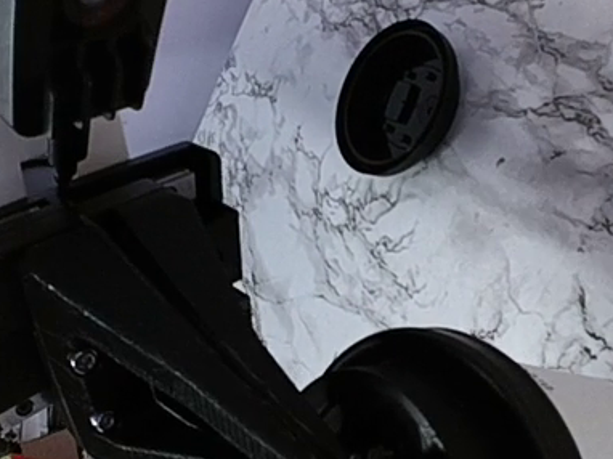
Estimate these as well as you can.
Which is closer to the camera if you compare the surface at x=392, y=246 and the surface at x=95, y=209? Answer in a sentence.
Between the surface at x=392, y=246 and the surface at x=95, y=209, the one that comes first in depth is the surface at x=95, y=209.
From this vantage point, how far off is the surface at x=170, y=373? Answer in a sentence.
The distance from the camera to the surface at x=170, y=373 is 104 millimeters.
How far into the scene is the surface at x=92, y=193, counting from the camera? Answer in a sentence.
The z-distance from the camera to the surface at x=92, y=193 is 144 millimeters.
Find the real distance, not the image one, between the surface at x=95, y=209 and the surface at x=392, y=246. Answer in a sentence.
The surface at x=95, y=209 and the surface at x=392, y=246 sit about 196 millimeters from each other.
